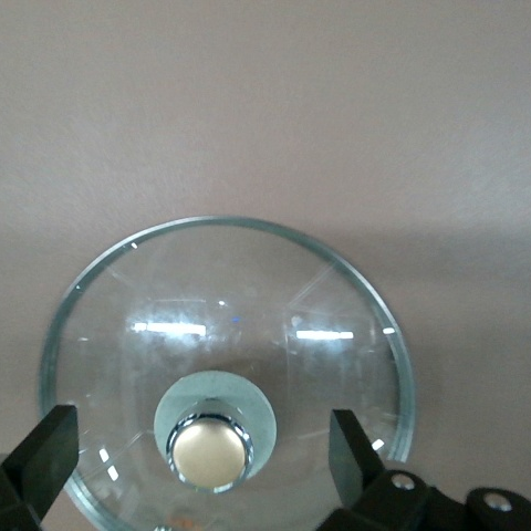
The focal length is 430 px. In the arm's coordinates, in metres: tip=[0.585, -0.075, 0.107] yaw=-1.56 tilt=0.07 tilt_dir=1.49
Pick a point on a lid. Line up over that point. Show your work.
Lid: at (228, 321)
Where the gripper would land: (223, 367)
Gap right in the image ≈ 0.001 m
Gap up in the image ≈ 0.021 m
Image right, in the arm's axes = (cos(yaw), sin(yaw)) = (cos(-1.56), sin(-1.56)) = (0.011, -1.000)
Image up, in the arm's axes = (-sin(yaw), cos(yaw)) = (1.000, 0.011)
Move = gap right × image right + gap up × image up = 0.001 × (0.011, -1.000) + 0.021 × (1.000, 0.011) = (0.021, -0.001) m
Target = tip + move = (0.585, -0.075) + (0.021, -0.001) = (0.606, -0.076) m
Length of the move = √(0.021² + (-0.001)²) = 0.021 m
Lined up to begin with (within 0.02 m)? 0.021 ≥ 0.02, so no
